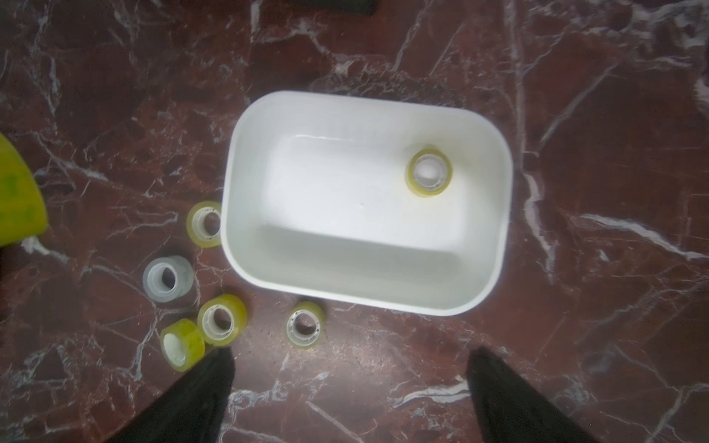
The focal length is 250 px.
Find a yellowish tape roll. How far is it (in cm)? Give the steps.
Position in the image: (218, 334)
Edge pixels: (213, 299), (232, 340)
Size in pixels = sqrt((232 - 213)**2 + (340 - 299)**2) = 45 px
Physical size ~ 4.6 cm
Distance from the camera = focal length * physical size / size in pixels = 250 * 4.6 / 45 = 25.6 cm
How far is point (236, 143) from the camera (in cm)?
22.5
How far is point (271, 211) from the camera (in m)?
0.28
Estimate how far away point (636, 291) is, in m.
0.26
